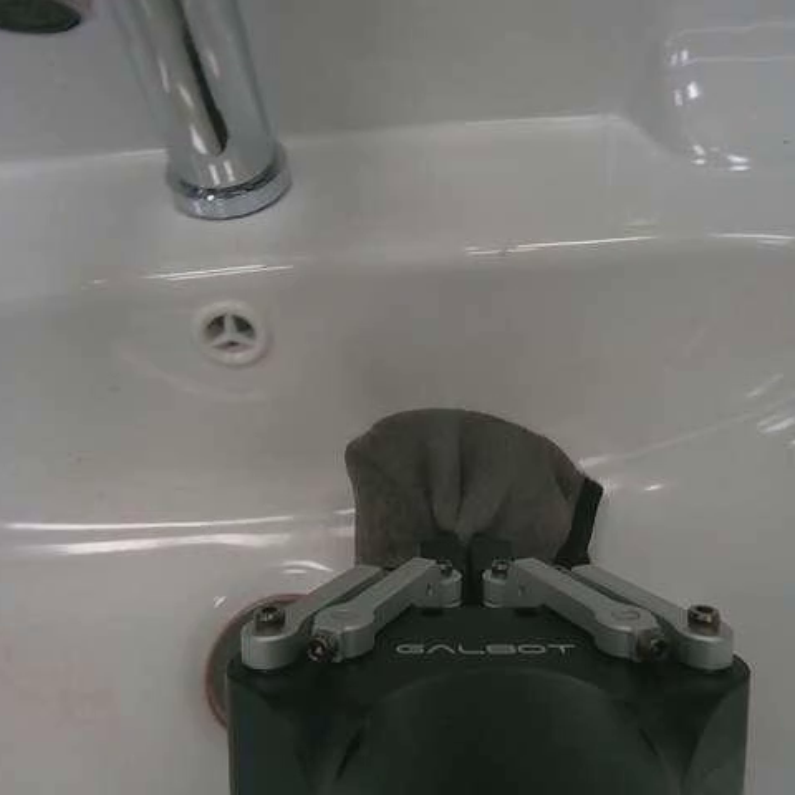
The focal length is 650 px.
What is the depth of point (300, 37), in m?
0.252
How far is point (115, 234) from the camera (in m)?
0.244
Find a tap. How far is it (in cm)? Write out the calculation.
Position in the image: (227, 166)
Edges: (155, 116), (257, 83)
Size in pixels = sqrt((257 - 155)**2 + (116 - 83)**2) = 107 px
Actual size ~ 4.1 cm
Distance from the camera = focal length * actual size / size in pixels = 650 * 4.1 / 107 = 24.9 cm
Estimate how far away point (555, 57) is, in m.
0.265
